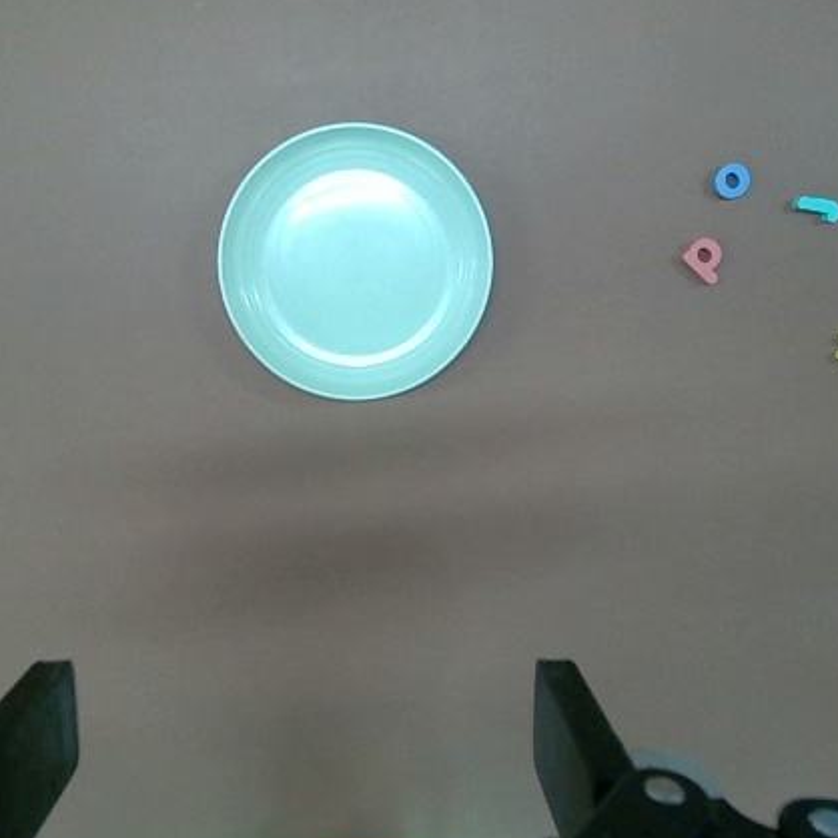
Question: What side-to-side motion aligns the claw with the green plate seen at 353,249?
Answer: Roughly 0.3 in right for the green plate seen at 353,249.

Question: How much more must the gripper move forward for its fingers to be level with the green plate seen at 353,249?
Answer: The green plate seen at 353,249 is 16.7 in ahead.

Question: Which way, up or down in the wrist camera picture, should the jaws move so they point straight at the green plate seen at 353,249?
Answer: Nudge it up.

